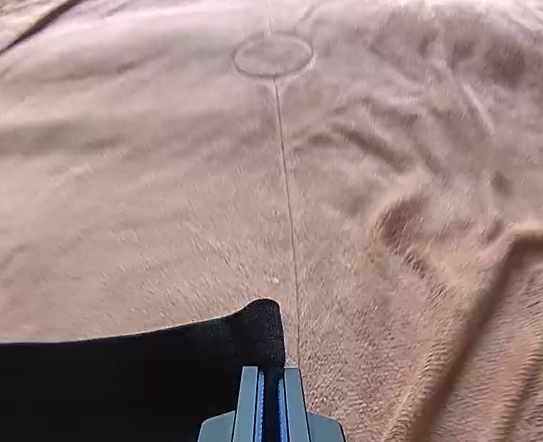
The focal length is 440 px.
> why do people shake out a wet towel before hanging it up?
It gets the creases out and helps the towel dry faster and softer.
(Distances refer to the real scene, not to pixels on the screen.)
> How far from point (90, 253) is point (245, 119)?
The distance is about 12 cm.
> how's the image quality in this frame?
It's evenly lit but a bit soft and grainy, with the top of the frame looking washed out.
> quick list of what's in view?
brownish-pink blanket, black fabric, gripper jaws
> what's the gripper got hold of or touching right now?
corner of a black cloth
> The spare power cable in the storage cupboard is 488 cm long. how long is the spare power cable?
488 cm
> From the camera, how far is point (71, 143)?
28 cm, roughly.
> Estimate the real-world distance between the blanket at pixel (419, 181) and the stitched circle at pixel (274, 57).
Approximately 15 cm.
